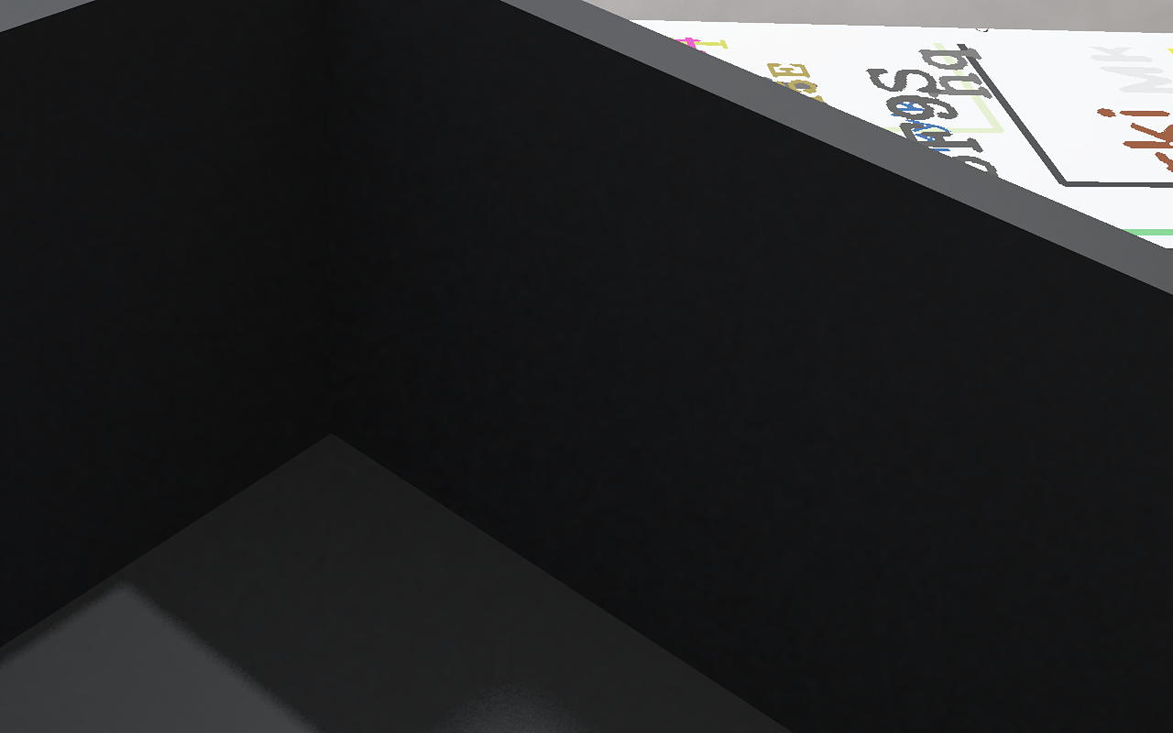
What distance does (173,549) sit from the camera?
297mm

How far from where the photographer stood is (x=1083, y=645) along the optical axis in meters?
0.224

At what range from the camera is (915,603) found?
0.793ft

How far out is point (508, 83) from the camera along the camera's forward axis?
0.246 m

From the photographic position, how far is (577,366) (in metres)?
0.267

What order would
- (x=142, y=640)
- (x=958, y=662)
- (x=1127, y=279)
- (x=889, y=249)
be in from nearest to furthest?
(x=1127, y=279), (x=889, y=249), (x=958, y=662), (x=142, y=640)

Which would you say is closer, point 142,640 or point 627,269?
point 627,269

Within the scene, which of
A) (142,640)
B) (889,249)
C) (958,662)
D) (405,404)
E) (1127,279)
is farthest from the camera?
(405,404)

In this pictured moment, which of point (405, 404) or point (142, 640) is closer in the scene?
point (142, 640)

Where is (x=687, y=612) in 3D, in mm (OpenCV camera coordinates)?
(19, 46, 279)

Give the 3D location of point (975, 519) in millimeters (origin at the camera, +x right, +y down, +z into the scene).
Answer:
(59, 23, 226)

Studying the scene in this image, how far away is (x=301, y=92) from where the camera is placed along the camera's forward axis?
27.1 centimetres

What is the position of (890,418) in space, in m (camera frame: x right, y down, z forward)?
(0.047, 0.008, 0.228)

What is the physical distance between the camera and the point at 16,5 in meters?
0.222

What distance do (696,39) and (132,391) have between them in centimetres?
29.2

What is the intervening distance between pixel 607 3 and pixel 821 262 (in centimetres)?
51.5

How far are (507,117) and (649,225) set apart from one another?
0.104 feet

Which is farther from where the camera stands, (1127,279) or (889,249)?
(889,249)

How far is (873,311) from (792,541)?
0.166 ft

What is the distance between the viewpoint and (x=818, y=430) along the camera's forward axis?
0.238 meters

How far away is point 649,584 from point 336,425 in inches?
3.33

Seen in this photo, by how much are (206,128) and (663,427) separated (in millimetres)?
95

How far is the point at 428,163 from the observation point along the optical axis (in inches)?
10.55
